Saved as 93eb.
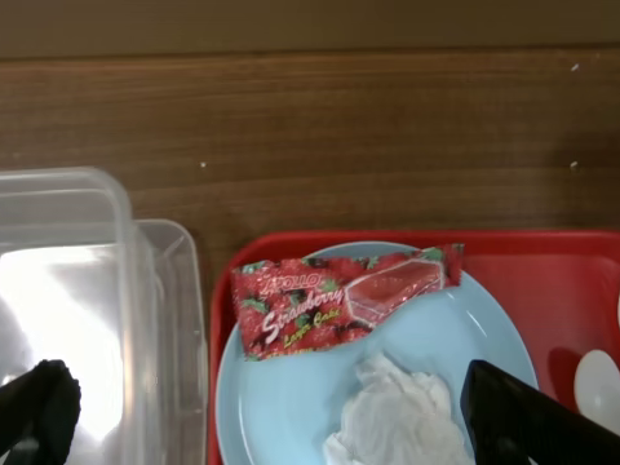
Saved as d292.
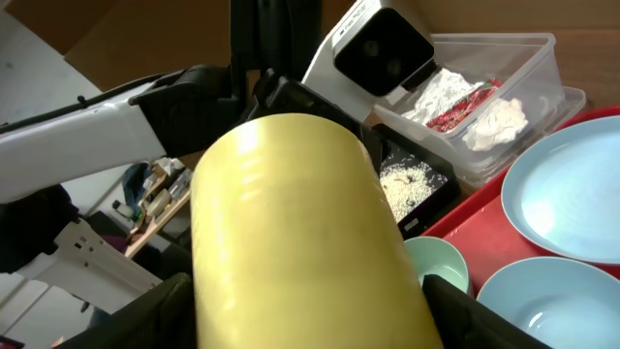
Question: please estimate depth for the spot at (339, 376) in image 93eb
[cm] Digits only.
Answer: 25.7

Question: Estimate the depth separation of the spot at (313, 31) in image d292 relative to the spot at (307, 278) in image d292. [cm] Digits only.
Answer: 15.3

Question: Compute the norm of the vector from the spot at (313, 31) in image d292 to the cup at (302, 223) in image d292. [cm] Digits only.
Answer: 18.6

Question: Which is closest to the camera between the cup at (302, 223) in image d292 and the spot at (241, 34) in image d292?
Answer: cup at (302, 223) in image d292

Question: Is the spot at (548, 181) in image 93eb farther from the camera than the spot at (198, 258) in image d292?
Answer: Yes.

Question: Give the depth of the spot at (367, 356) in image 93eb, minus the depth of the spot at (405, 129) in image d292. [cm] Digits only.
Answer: -26.2

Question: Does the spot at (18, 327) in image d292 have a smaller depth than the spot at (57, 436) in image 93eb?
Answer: No.

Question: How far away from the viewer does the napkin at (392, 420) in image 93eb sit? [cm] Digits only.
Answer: 25.5

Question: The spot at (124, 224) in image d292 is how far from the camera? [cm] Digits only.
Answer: 199.2

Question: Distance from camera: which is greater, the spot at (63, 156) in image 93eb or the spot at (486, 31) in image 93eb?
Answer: spot at (486, 31) in image 93eb

